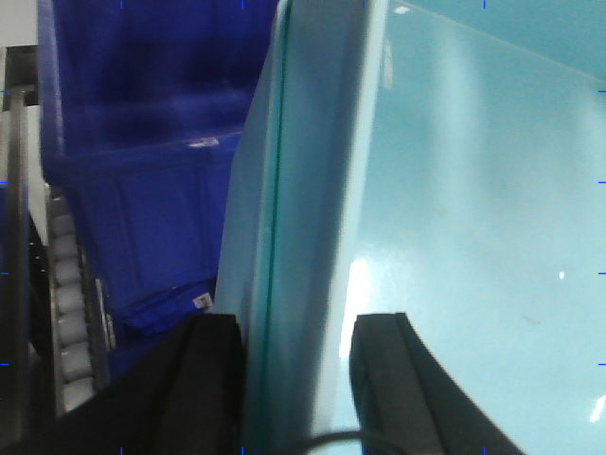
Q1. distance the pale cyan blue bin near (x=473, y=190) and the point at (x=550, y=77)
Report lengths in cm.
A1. 8.5

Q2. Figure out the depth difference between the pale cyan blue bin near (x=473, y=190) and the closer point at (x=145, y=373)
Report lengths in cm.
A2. 13.3

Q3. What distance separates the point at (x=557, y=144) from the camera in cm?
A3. 24.0

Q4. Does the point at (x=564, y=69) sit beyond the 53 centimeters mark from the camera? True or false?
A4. false

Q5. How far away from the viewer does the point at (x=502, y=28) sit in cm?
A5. 23.3

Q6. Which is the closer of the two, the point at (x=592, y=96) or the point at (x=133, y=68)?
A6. point at (x=592, y=96)

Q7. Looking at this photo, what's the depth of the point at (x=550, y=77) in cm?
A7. 24.7

